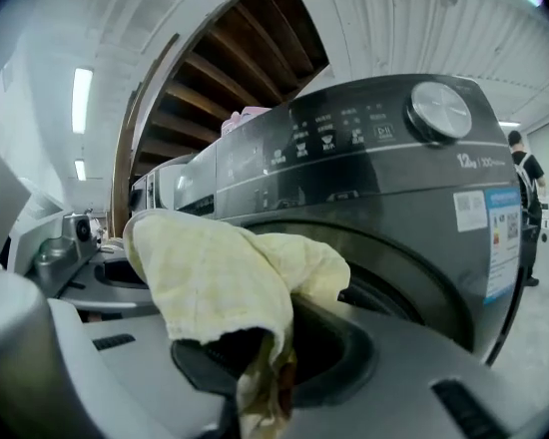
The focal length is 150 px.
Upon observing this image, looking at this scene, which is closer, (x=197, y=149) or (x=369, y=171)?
(x=369, y=171)

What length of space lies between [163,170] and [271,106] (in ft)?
5.136

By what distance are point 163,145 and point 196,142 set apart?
0.331 meters

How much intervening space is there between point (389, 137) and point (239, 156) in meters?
0.174

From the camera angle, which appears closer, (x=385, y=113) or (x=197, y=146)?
(x=385, y=113)

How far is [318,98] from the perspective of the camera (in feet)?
0.450

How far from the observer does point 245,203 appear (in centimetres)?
18.2

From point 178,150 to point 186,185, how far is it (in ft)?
4.792

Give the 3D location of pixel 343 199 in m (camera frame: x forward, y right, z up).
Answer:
(0.127, 0.062, 0.019)

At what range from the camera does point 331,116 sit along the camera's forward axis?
130 mm

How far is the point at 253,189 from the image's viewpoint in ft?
0.578

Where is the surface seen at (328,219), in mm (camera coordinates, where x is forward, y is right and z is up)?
(136, 51, 1)

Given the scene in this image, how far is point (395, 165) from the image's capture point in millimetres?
104

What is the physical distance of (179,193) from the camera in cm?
29.8

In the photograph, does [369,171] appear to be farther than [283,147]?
No

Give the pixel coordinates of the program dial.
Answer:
(441,109)

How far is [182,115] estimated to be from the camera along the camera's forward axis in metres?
1.103

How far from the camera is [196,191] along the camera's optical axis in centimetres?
25.0
